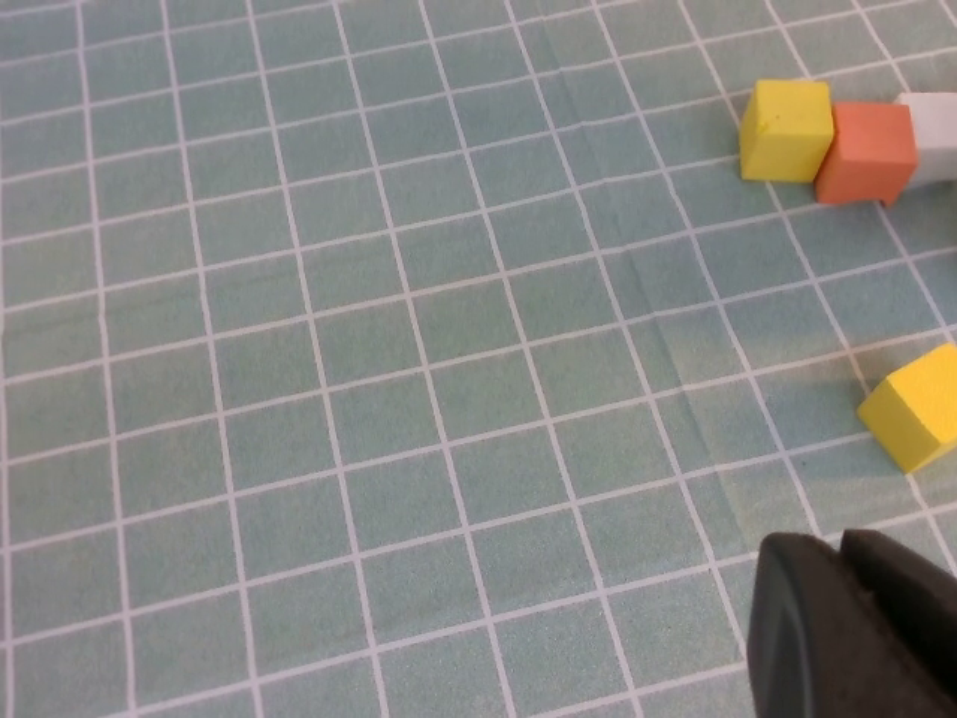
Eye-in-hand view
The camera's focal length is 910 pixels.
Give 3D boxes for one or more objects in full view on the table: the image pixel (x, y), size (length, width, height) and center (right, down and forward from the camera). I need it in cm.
1. red cube: [872, 154]; [3.9, 3.4, 3.8]; [18.7, -9.7, 45.1] cm
2. yellow cube: [787, 130]; [3.9, 3.5, 3.8]; [15.0, -11.1, 45.9] cm

